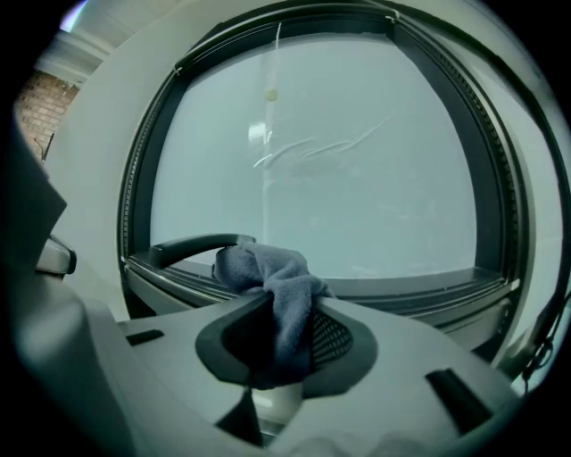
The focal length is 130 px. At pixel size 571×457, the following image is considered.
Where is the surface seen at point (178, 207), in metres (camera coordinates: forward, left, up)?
(0.265, 0.252, 0.044)

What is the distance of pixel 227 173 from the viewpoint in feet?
0.750

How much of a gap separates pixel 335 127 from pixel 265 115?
0.440ft

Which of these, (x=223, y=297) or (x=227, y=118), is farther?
(x=227, y=118)

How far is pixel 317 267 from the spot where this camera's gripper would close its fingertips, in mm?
91

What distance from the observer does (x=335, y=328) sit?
0.205 feet

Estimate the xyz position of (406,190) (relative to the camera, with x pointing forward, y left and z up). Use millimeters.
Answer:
(153, -173, 52)

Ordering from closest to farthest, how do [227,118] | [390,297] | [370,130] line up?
1. [390,297]
2. [370,130]
3. [227,118]

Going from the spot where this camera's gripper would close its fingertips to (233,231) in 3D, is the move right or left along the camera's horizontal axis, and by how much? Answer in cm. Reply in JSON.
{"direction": "left", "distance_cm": 8.4}

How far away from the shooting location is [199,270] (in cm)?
19.0

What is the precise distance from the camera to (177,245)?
0.263ft

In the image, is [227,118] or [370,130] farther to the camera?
[227,118]

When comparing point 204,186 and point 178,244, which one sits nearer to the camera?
point 178,244

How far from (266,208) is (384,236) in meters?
0.176

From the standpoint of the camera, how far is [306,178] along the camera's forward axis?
19.2 centimetres

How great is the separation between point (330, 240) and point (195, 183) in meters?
0.288

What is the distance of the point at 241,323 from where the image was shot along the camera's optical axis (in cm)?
6.3

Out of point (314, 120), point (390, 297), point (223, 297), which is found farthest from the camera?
point (314, 120)

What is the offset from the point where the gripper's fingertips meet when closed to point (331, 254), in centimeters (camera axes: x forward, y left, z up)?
(7.2, -6.9, 1.4)

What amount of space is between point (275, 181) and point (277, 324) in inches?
7.29

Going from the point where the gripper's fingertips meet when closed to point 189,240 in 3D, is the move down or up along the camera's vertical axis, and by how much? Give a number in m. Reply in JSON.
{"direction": "up", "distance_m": 0.042}

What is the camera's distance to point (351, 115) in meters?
0.174

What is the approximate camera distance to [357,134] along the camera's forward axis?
0.566 ft

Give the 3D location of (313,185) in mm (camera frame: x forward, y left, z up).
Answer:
(189, -39, 60)

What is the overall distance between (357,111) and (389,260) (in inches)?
9.63

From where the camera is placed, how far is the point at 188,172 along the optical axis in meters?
0.261

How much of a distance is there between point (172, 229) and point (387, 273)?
43.5 cm
